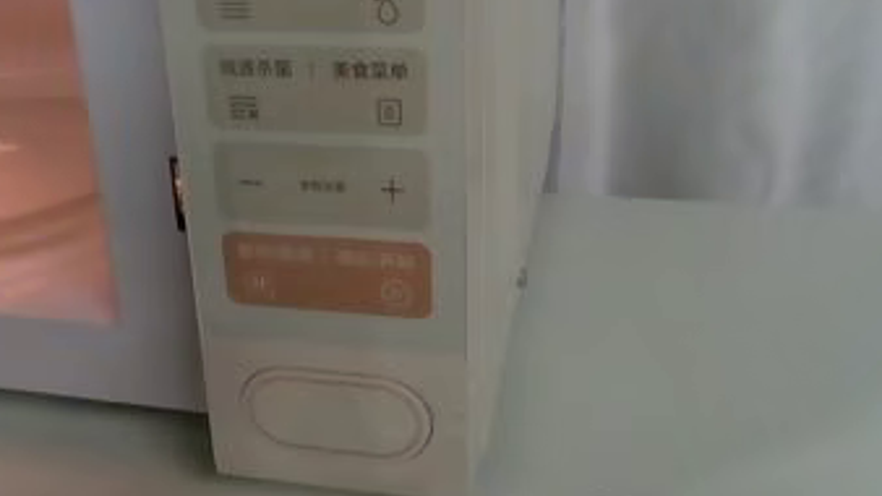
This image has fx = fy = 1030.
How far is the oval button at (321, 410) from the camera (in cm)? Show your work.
True size ≈ 5.6 cm
Edges: (245, 401), (431, 425)
Size in pixels = √((431 - 245)² + (425 - 401)²) = 188 px
Distance = focal length × true size / size in pixels = 1030 × 5.6 / 188 = 30.7 cm
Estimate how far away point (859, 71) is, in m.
0.562
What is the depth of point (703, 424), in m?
0.360
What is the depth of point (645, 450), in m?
0.348
